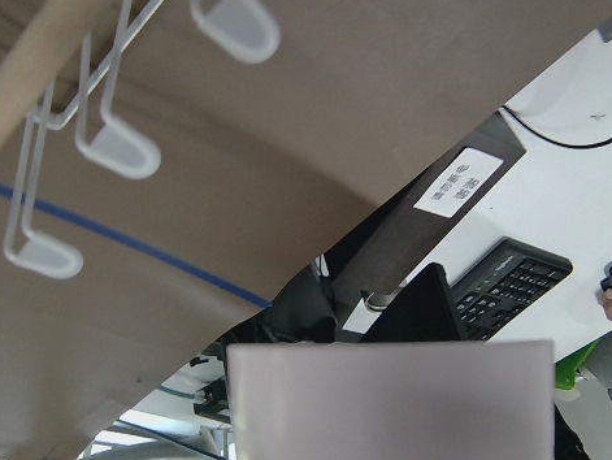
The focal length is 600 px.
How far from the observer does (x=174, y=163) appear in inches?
17.25

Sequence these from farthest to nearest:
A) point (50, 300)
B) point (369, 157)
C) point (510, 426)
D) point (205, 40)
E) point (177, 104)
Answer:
point (50, 300) > point (369, 157) > point (177, 104) > point (205, 40) > point (510, 426)

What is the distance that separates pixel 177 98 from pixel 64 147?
8.4 cm

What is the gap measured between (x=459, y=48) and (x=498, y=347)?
332mm

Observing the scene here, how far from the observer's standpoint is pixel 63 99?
0.39 meters

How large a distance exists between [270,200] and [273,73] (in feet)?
0.38

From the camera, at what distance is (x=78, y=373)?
607mm

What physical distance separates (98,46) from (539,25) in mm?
288

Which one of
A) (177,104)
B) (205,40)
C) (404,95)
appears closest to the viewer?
(205,40)

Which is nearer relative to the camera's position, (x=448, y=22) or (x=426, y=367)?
(x=426, y=367)

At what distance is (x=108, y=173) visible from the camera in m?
0.43

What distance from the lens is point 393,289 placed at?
2.182 ft

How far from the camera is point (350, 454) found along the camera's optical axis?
0.11 metres

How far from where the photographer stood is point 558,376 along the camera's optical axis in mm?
1078

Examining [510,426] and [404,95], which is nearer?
[510,426]

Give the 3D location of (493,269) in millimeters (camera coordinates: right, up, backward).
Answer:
(242, -51, -765)

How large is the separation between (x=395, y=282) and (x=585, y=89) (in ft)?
0.91

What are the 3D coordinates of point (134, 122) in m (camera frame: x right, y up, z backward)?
(-0.113, 0.071, -0.407)

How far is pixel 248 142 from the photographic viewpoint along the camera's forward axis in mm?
437

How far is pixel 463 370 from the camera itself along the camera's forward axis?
0.11 metres

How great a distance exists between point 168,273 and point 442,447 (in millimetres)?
442

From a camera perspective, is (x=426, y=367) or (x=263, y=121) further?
(x=263, y=121)

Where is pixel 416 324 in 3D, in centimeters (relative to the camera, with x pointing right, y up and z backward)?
(9.9, -8.4, -53.1)
